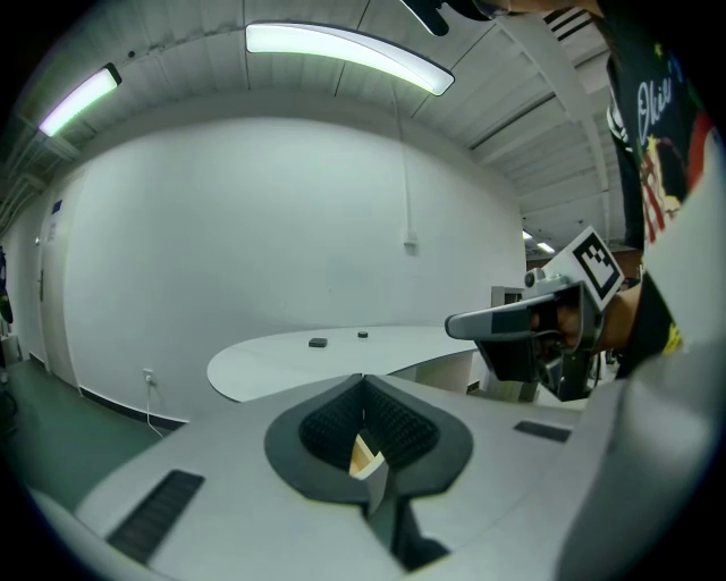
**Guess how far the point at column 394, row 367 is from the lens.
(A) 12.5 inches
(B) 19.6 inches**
B

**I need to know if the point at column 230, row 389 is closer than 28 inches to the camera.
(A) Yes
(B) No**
A

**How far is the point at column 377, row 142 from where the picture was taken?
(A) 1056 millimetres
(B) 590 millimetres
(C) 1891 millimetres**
A

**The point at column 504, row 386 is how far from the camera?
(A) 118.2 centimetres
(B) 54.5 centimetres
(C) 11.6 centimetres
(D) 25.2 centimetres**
A

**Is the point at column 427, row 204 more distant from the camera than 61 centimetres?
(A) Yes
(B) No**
A

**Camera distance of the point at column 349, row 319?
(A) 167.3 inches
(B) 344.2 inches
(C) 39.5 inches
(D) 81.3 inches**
C

